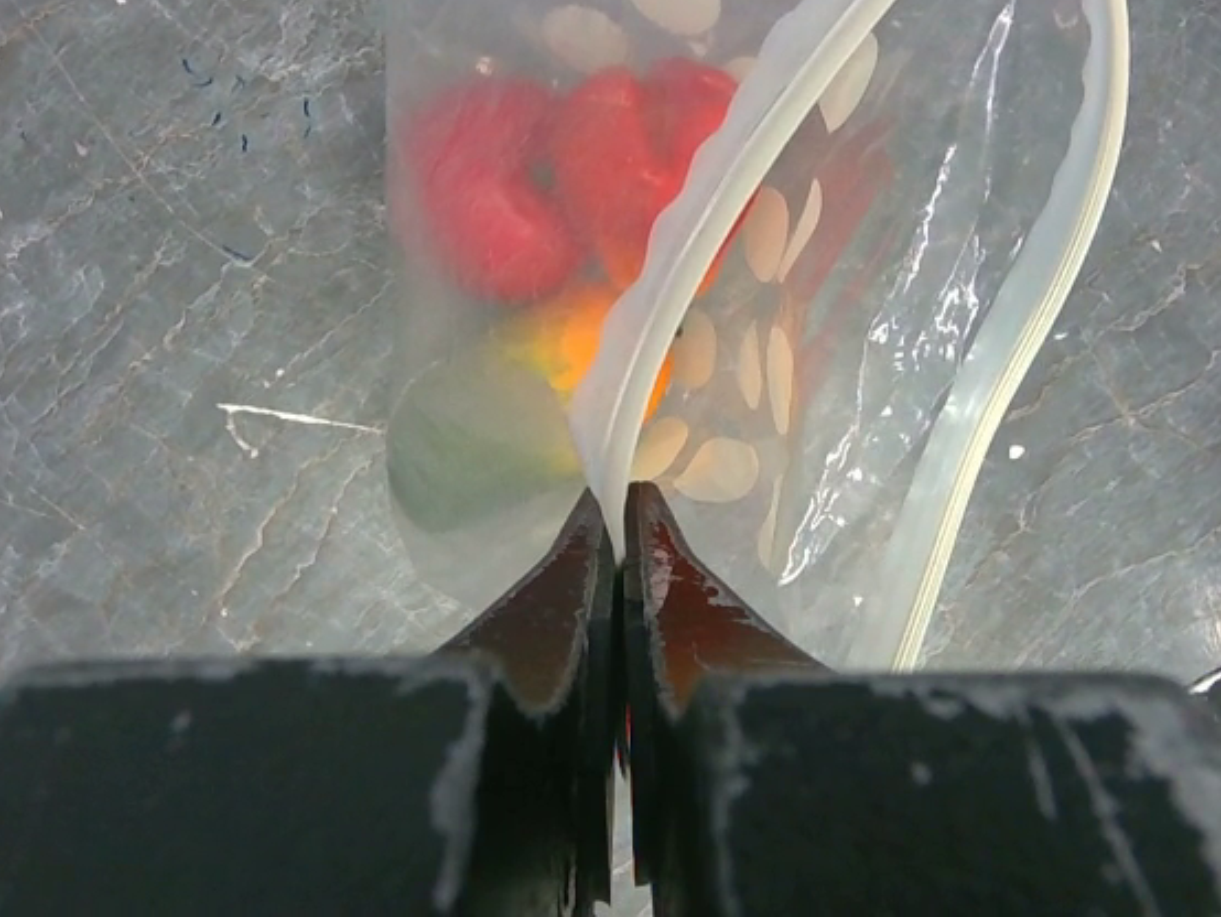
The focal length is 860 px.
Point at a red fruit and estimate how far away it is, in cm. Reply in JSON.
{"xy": [501, 234], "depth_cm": 33.3}
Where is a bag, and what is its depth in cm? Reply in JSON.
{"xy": [644, 29], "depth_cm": 34.0}
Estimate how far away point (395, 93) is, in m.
0.335
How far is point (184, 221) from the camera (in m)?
0.332
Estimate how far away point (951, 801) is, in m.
0.030
